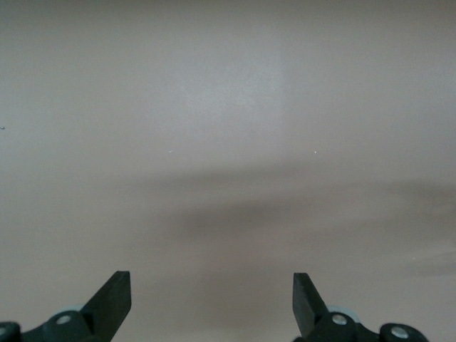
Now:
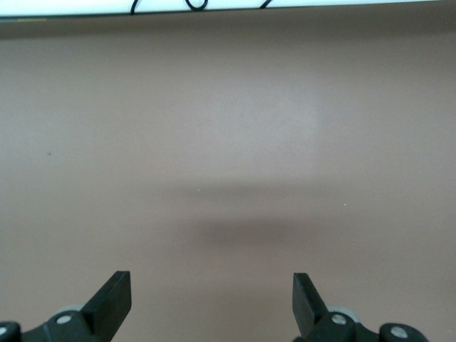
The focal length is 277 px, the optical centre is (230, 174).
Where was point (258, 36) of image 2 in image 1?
out of view
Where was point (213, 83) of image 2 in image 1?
[174, 38]
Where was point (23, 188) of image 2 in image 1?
out of view
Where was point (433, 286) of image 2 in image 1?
[398, 220]
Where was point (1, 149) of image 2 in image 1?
out of view
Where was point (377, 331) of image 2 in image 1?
on the gripper
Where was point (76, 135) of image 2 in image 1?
[32, 105]
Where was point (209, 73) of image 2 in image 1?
[170, 28]
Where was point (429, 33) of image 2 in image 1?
out of view
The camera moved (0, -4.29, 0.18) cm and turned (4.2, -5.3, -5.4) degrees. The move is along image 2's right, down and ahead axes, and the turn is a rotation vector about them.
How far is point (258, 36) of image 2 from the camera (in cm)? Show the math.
In image 1: out of view, so can't triangulate
Estimated depth ≈ 50.3 cm
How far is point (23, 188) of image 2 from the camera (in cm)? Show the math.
In image 1: out of view, so can't triangulate
Estimated depth ≈ 56.8 cm
